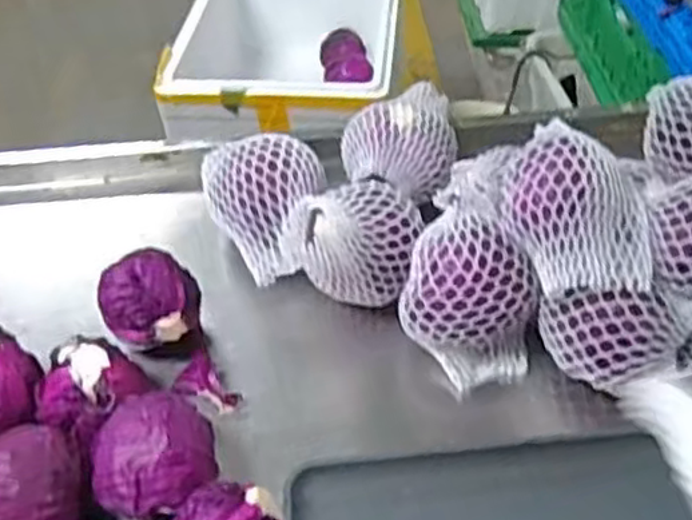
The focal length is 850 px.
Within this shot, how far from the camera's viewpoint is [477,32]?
6.977 feet

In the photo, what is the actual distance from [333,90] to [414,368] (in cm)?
80.9

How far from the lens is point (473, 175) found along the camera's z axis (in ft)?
2.84

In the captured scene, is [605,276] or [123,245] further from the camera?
[123,245]

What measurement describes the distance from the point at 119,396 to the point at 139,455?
3.17 inches

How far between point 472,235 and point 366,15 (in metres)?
1.28

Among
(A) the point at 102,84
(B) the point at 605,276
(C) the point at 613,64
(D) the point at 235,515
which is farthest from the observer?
(A) the point at 102,84

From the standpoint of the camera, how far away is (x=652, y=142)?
85.1 centimetres

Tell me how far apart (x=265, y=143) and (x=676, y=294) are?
44.2 cm

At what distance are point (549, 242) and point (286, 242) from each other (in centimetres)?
27.3

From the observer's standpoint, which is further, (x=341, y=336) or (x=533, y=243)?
(x=341, y=336)

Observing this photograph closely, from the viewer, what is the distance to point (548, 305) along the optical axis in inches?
31.24

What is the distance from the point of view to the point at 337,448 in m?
0.82

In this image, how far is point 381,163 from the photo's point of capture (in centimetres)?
93.5

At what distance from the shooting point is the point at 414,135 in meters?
0.95

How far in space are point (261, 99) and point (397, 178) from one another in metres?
0.69

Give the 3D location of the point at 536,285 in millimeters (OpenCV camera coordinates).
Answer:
(182, 24, 804)

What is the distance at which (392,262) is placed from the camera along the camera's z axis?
846 mm

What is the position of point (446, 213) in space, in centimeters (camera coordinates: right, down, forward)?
(9.9, -4.6, 82.8)

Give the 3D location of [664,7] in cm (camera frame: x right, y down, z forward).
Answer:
(47.7, -37.7, 125.4)

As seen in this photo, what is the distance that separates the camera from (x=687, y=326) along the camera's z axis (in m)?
0.76

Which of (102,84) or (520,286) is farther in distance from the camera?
(102,84)

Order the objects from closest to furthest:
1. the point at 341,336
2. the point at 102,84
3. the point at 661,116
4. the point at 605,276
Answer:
the point at 605,276 → the point at 661,116 → the point at 341,336 → the point at 102,84
